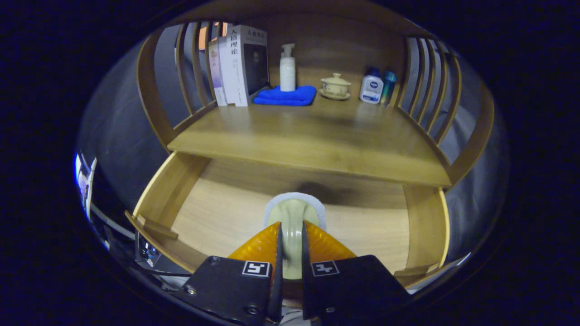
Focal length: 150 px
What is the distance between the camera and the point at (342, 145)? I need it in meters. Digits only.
0.197
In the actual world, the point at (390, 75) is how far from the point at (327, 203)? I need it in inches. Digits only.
17.1
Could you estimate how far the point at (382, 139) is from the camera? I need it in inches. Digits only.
8.4
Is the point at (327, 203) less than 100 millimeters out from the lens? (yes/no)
no
